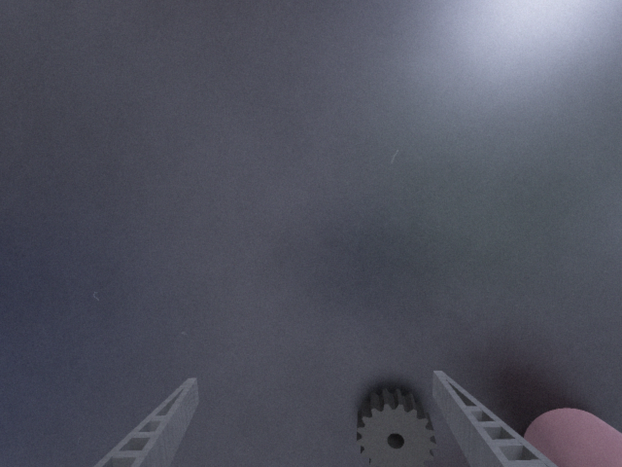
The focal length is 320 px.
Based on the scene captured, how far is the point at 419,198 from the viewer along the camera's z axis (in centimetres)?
21.1

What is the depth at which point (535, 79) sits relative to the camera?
19.4 centimetres

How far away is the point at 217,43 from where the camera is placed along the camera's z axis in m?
0.22

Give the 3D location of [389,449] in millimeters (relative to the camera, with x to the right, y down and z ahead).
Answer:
(52, 143, 212)

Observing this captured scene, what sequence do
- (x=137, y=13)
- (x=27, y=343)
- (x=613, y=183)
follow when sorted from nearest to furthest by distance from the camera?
1. (x=613, y=183)
2. (x=137, y=13)
3. (x=27, y=343)

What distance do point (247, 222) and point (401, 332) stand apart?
133mm

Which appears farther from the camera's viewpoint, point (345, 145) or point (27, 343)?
point (27, 343)

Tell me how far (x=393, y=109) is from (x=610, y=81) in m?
0.12

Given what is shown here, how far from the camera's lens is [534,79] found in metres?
0.19

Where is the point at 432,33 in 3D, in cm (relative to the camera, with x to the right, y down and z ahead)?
(7.6, -12.5, 20.0)

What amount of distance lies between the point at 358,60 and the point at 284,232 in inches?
4.86

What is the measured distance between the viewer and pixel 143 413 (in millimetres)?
261

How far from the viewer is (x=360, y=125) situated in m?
0.21

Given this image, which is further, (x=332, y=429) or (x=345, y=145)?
(x=332, y=429)

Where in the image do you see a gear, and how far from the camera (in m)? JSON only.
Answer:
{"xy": [400, 421], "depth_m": 0.209}

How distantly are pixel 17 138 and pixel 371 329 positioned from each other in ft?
1.02

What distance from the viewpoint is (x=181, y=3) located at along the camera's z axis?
0.22m

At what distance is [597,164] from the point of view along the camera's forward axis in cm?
19.3
